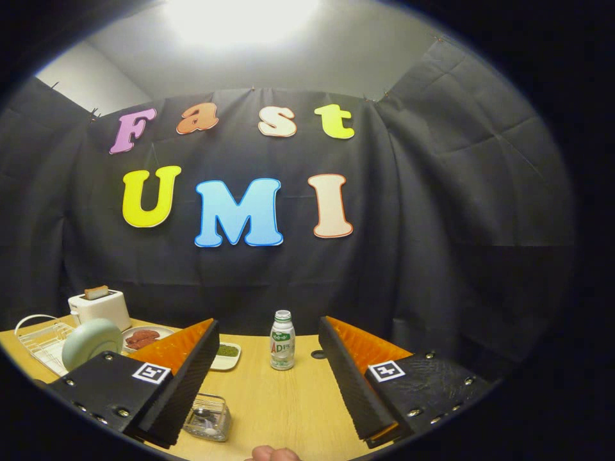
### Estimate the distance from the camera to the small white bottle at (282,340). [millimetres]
416 mm

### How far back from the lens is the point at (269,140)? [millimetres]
810 mm

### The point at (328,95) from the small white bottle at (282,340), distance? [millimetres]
1222 mm

